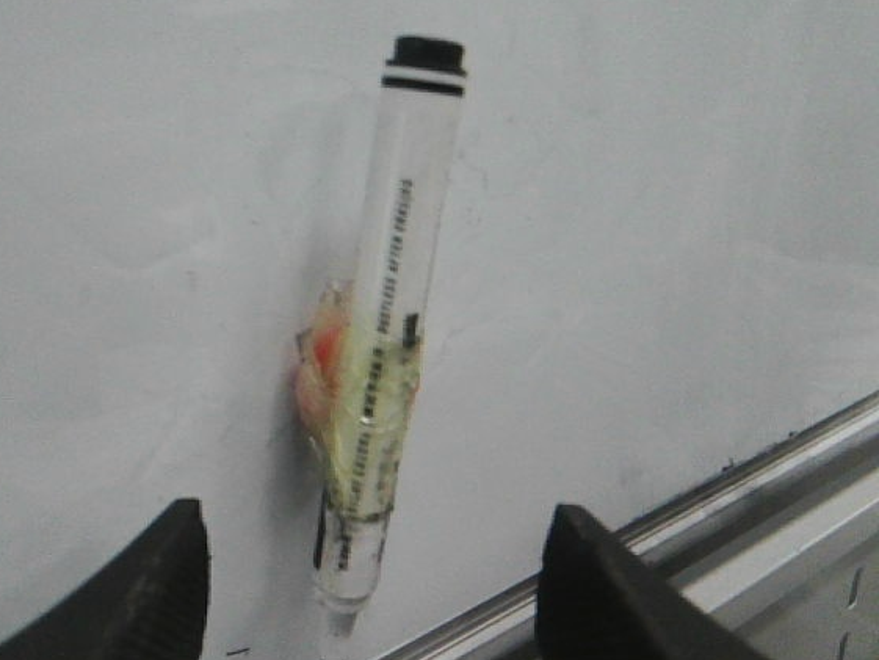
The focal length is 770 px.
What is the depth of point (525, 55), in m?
0.171
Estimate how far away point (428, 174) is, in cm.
13.8
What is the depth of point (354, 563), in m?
0.156
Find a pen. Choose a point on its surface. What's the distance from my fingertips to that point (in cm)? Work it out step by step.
Where the fingertips would meet: pixel (375, 555), depth ~ 11.6 cm
Pen: pixel (425, 76), depth ~ 13.2 cm
Forward = object depth - fingertip depth = 13.2 - 11.6 = 1.6 cm
Right of the fingertips ~ 0.8 cm
Down from the fingertips ~ -7.7 cm
Total distance = sqrt(forward**2 + right**2 + down**2) = sqrt(1.6**2 + 0.8**2 + (-7.7)**2) = 7.9 cm
